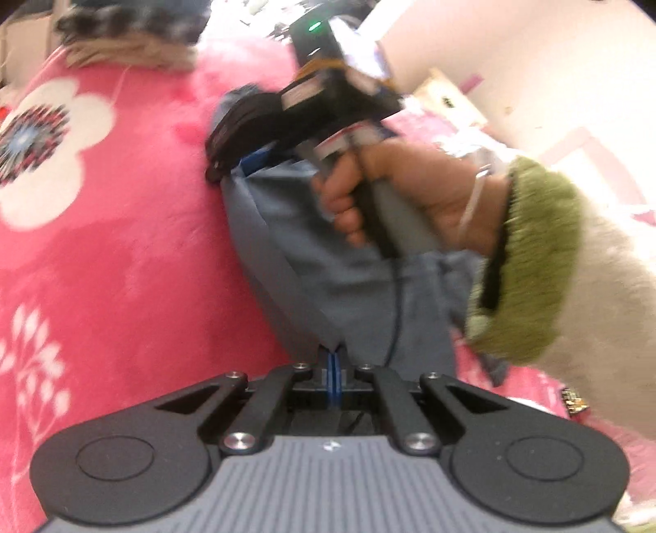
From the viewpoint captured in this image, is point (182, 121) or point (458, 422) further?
point (182, 121)

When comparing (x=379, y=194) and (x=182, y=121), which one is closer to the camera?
(x=379, y=194)

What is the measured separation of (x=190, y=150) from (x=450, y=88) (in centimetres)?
172.6

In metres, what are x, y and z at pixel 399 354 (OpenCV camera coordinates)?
(0.063, 0.069, 0.276)

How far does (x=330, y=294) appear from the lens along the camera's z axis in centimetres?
26.8

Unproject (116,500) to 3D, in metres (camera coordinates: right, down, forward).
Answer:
(-0.039, 0.040, 0.034)

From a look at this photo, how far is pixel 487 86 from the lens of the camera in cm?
157.1

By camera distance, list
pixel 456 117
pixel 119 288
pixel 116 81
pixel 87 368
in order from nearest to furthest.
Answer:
pixel 87 368 < pixel 119 288 < pixel 116 81 < pixel 456 117

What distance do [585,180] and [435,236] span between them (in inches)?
66.10

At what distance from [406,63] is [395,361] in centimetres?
191.1

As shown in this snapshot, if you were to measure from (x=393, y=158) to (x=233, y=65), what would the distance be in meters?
0.409

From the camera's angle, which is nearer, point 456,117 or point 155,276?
point 155,276

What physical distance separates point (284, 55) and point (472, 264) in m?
0.541

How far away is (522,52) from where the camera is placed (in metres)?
1.280

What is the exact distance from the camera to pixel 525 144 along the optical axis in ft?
4.760

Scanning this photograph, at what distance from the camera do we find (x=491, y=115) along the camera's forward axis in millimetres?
1596

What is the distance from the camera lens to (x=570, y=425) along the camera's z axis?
0.053m

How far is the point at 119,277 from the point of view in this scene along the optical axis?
0.573 ft

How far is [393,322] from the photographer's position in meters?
0.291

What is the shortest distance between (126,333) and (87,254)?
67mm

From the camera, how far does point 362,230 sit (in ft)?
0.632

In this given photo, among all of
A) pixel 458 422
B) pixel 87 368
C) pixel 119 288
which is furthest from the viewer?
pixel 119 288

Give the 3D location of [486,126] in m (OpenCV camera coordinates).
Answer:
(0.813, -0.814, 1.307)
